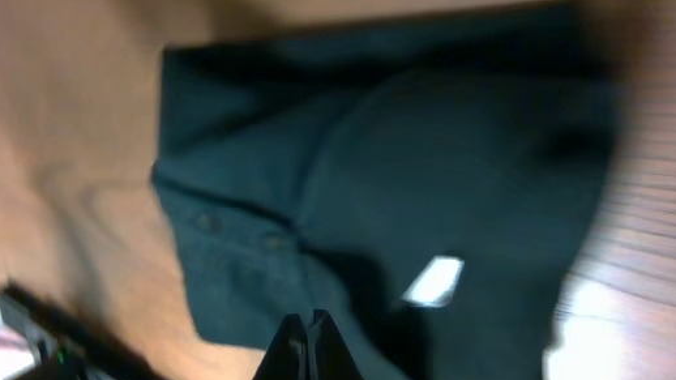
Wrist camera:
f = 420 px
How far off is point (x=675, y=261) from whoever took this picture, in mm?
I'd estimate 172 mm.
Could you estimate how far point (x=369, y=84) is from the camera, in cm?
About 20.0 cm.
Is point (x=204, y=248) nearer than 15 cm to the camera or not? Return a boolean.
False
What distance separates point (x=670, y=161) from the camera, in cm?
I'd say 16.4 cm.
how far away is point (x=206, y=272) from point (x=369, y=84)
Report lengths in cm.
Somewhere around 16.7 cm.
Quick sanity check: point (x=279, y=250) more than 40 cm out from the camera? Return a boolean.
False
